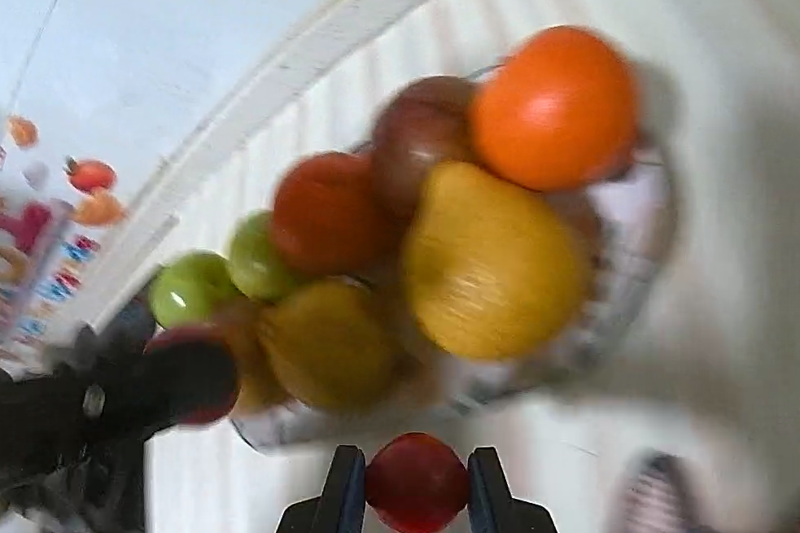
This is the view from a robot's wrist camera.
1. How far should the jaws open to grab the yellow pear at (x=496, y=270), in metres? Round it.
Approx. 0.06m
